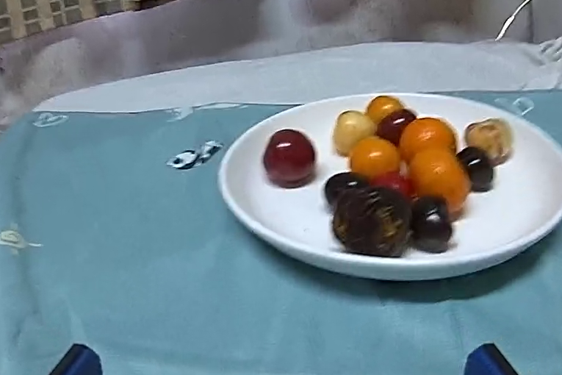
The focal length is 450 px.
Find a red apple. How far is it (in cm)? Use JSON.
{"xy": [289, 156], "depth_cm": 32.8}
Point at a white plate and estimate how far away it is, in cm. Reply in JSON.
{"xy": [524, 208], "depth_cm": 28.2}
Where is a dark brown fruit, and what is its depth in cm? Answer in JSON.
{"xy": [372, 220], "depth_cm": 23.8}
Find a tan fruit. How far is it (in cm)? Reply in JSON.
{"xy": [489, 136], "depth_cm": 32.5}
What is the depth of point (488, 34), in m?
1.06
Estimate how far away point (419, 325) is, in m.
0.22
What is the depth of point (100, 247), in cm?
31.2
